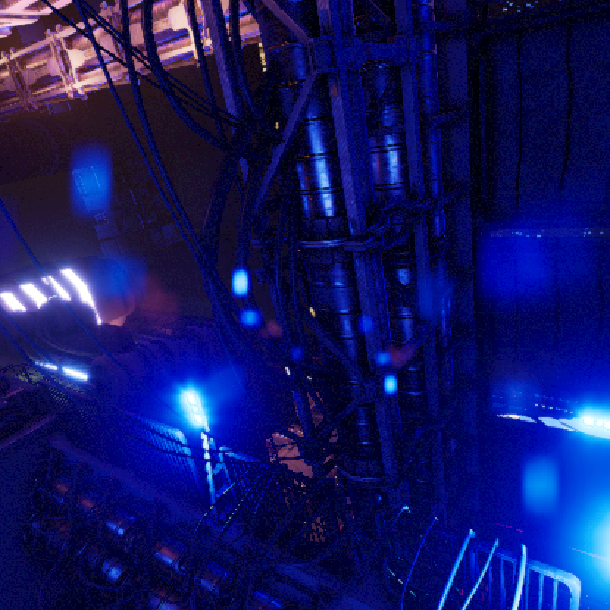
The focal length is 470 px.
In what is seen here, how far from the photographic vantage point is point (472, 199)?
34.4 ft

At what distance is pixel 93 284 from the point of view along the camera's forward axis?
6213 centimetres

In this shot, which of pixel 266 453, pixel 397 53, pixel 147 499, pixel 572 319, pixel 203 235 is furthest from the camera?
pixel 266 453

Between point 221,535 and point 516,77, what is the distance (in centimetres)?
997

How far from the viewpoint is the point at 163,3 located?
20746mm

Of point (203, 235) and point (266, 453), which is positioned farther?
point (266, 453)

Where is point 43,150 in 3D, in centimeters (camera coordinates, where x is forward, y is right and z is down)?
(6904, -3606, -2101)

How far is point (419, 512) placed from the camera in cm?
1267

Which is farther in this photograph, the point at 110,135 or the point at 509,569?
the point at 110,135

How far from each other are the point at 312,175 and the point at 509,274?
609 centimetres

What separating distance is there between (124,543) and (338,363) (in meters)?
7.90

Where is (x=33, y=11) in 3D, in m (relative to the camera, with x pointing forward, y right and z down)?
(19.86, -10.53, -11.34)

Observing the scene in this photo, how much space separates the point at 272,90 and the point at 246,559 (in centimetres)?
862

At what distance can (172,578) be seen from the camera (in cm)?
1062

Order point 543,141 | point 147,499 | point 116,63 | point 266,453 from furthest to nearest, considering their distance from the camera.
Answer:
point 266,453 > point 116,63 > point 147,499 > point 543,141

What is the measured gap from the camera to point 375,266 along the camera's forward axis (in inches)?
318

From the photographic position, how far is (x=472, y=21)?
30.9 ft

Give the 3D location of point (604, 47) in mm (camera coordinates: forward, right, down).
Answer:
(8529, 5371, -4544)

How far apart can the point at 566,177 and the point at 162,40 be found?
19345 millimetres

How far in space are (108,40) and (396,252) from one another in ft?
65.2

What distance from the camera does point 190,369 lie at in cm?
2557

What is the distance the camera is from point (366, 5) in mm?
8175

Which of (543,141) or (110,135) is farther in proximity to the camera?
(110,135)
